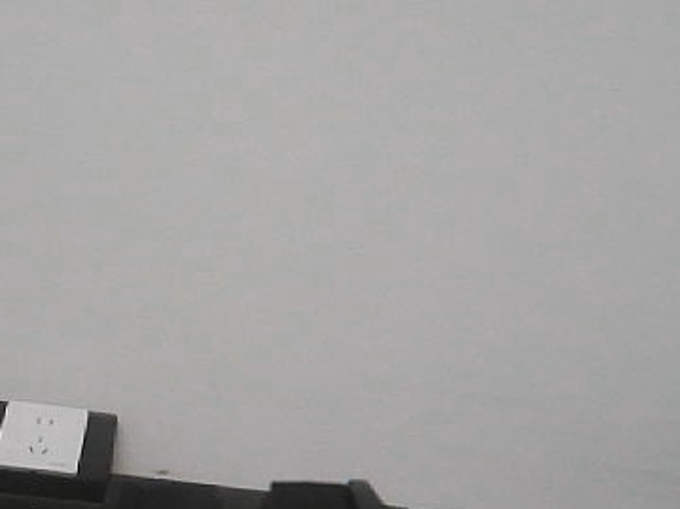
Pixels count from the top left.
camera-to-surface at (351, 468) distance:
105.6 cm
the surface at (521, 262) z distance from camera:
106.0 cm
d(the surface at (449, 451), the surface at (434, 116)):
37.7 cm
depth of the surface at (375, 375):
104.8 cm
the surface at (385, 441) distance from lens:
106.1 cm
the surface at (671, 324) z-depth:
110.7 cm
